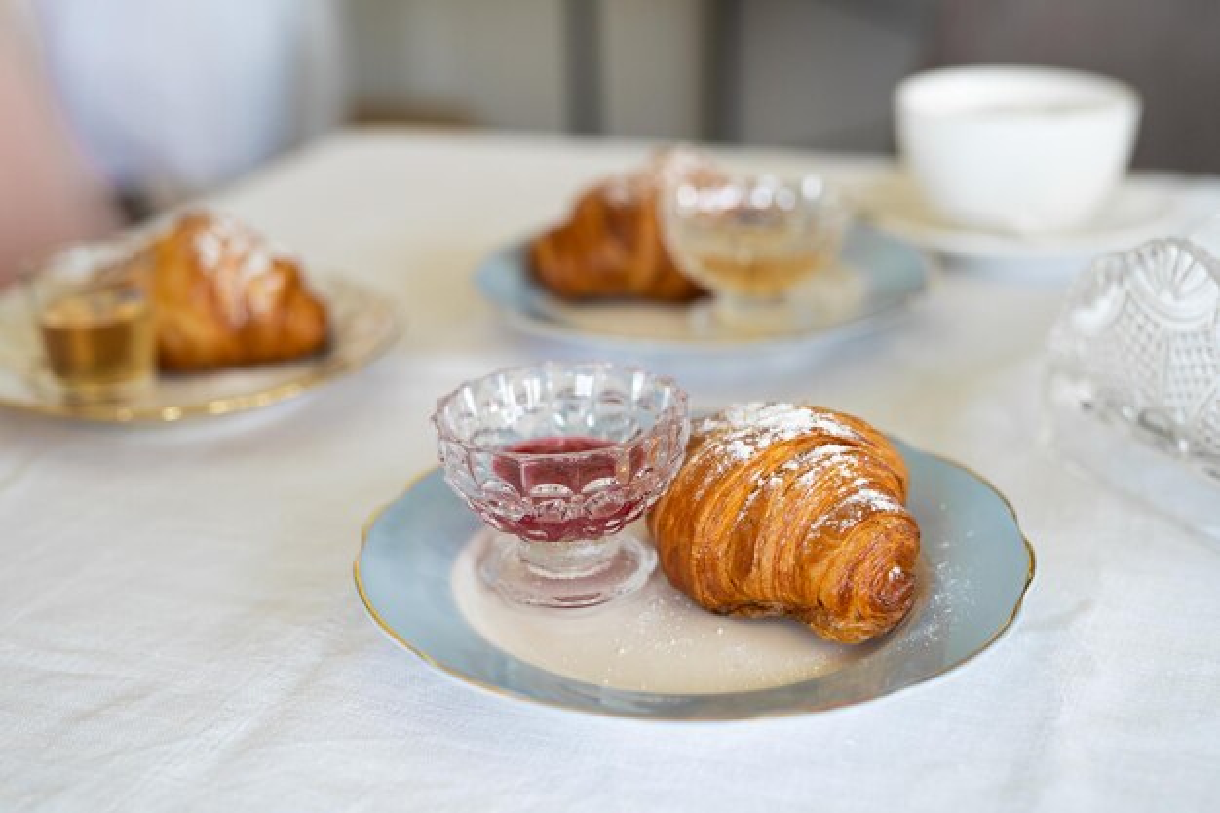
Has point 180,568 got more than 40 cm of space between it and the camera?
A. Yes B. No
A.
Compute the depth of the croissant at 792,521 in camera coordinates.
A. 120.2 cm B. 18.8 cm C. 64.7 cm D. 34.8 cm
C.
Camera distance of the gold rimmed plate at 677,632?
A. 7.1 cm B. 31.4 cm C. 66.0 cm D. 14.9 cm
C.
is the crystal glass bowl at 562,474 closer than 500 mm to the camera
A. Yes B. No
B.
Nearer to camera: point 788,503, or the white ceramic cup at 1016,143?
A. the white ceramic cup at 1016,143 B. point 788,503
B.
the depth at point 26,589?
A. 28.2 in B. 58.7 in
A.
